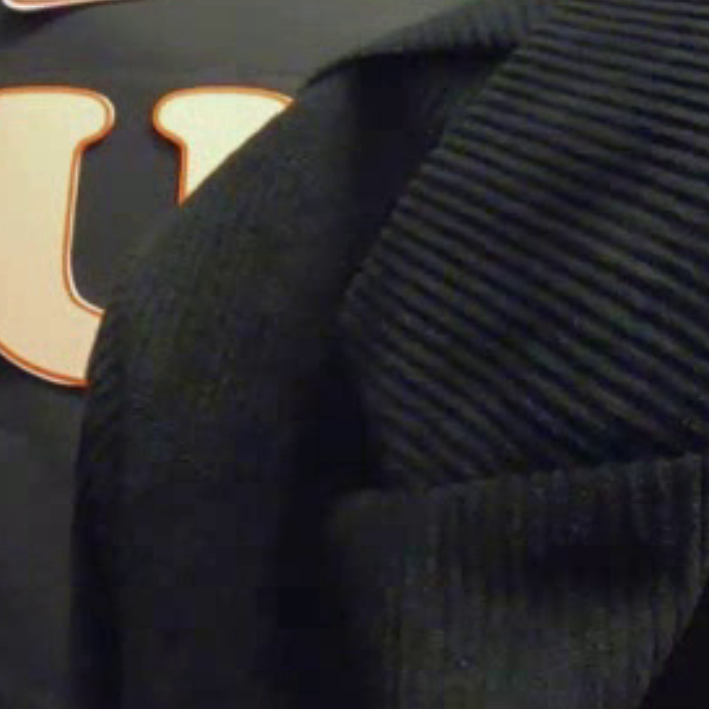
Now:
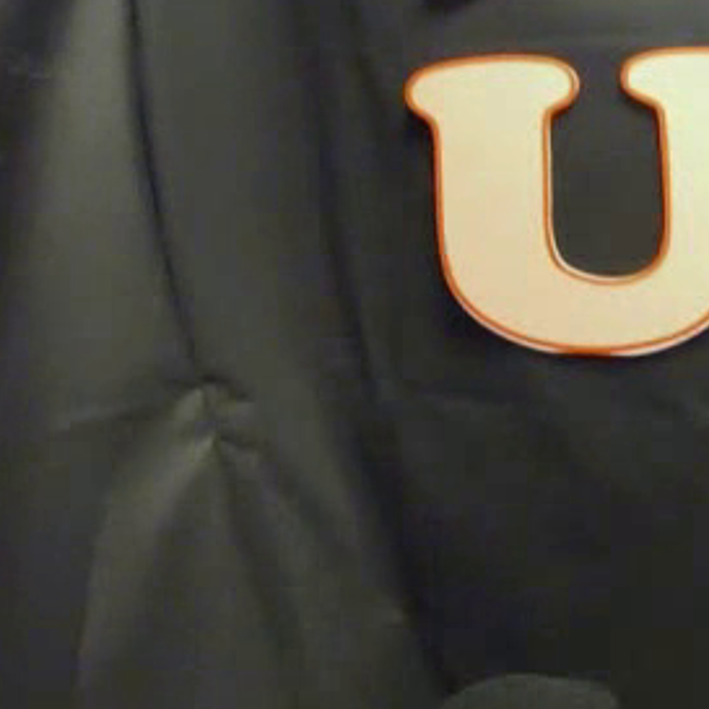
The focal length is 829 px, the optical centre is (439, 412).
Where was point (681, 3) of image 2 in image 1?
[231, 42]
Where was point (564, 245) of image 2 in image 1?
[78, 276]
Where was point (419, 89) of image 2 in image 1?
out of view
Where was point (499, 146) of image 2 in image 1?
[33, 176]
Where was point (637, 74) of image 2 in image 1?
[169, 110]
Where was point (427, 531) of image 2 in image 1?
out of view
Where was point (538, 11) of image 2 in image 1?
[97, 44]
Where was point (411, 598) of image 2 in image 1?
out of view
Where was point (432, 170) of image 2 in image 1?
out of view
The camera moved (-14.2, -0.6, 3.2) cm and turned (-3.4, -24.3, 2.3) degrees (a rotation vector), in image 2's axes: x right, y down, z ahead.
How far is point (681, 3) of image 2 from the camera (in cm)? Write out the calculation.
Match in image 1: (231, 42)
Lens distortion: too large to triangulate
Depth ≈ 66.2 cm
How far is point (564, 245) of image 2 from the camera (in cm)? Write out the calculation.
Match in image 1: (78, 276)
Lens distortion: too large to triangulate
Depth ≈ 75.2 cm
